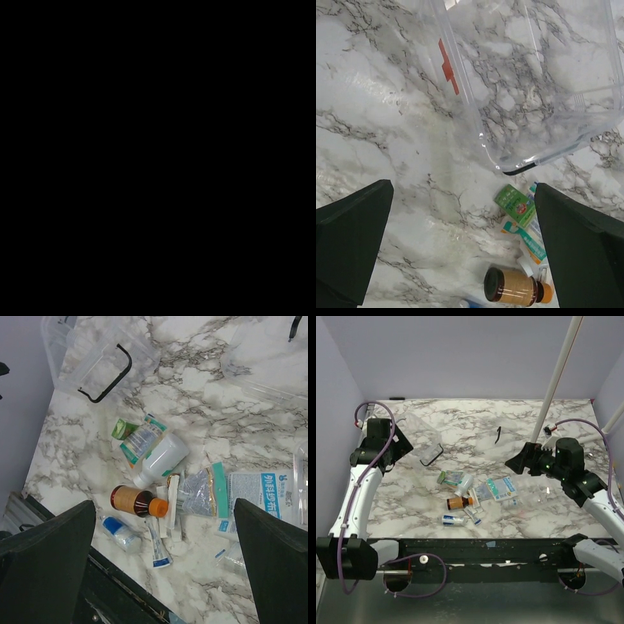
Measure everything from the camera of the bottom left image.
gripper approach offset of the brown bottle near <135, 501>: 14 centimetres
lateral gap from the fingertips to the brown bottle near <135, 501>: 5 centimetres to the left
